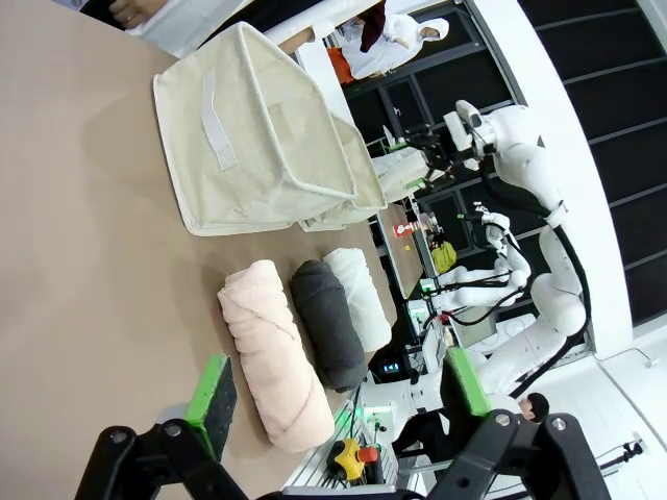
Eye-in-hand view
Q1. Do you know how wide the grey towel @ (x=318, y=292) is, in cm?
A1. 6.7 cm

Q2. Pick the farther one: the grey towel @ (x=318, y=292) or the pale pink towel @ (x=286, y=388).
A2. the grey towel

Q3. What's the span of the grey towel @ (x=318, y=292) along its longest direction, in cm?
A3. 20.7 cm

